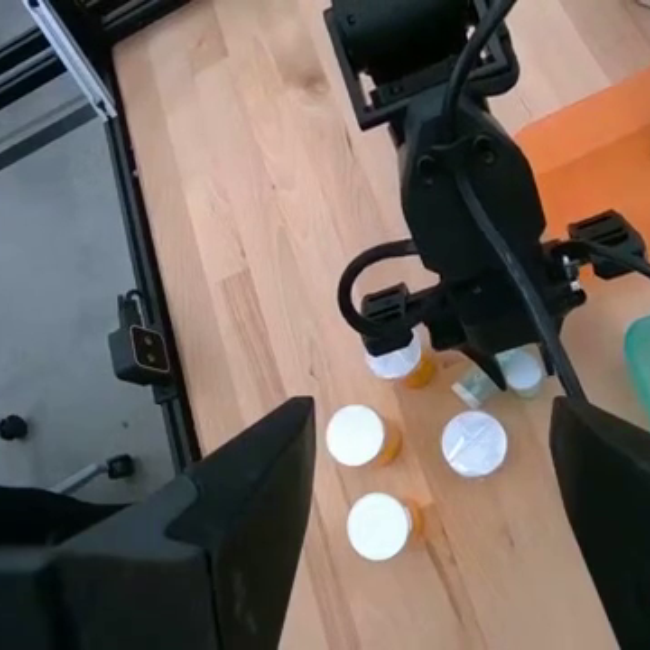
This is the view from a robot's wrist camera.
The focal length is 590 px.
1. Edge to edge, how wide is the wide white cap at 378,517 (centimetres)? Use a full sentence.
Measured across, the wide white cap at 378,517 comes to 4.5 cm.
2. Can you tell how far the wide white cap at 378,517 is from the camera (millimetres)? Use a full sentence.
The wide white cap at 378,517 is at a depth of 414 mm.
